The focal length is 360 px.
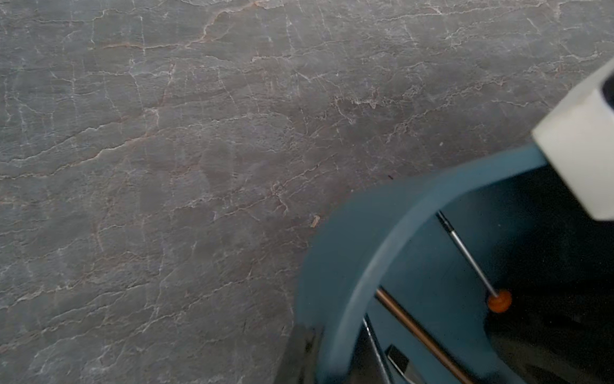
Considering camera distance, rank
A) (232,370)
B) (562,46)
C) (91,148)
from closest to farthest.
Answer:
1. (232,370)
2. (91,148)
3. (562,46)

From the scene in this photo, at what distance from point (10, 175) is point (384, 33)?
0.317 m

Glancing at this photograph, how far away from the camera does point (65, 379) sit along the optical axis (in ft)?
0.704

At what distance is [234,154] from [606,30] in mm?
413

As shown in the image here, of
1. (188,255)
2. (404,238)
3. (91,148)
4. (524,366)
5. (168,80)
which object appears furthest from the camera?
(168,80)

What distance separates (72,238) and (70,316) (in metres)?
0.045

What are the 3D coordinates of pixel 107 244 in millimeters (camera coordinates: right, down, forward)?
(-127, 30, 242)

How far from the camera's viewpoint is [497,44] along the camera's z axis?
13.20 inches

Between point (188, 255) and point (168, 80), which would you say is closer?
point (188, 255)

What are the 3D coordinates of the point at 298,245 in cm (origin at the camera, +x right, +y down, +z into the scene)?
(-0.5, 3.3, 24.9)

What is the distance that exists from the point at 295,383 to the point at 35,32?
35.8 cm

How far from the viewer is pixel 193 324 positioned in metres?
0.228

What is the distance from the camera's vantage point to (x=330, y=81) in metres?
0.303

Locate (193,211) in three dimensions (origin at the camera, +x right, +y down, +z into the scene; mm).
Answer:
(-77, 11, 253)

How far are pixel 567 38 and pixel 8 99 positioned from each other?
51.2 cm

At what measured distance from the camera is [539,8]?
360 millimetres

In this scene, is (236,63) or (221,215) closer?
(221,215)

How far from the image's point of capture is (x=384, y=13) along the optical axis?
33.9cm

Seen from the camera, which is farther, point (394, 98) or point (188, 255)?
point (394, 98)

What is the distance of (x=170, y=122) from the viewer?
278 millimetres

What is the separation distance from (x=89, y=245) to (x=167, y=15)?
19.9 cm

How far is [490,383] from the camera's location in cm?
16.5

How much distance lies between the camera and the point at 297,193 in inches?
10.34
